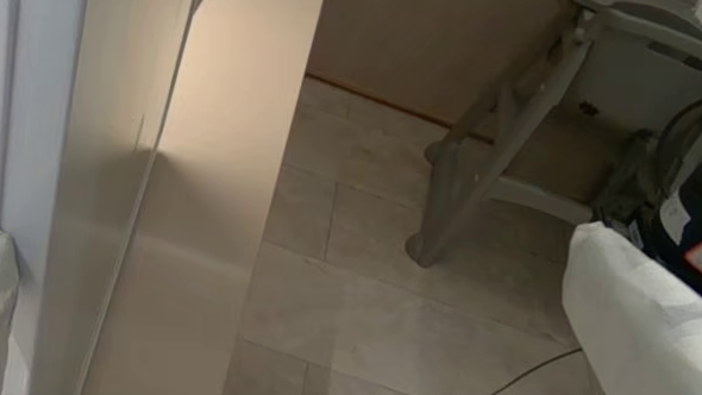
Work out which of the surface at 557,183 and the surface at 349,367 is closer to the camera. surface at 349,367
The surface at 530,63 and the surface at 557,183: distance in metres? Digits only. 0.28
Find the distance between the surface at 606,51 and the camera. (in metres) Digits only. 1.62
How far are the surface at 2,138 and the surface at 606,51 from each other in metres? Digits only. 1.61
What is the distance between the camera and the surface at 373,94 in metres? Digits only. 2.10
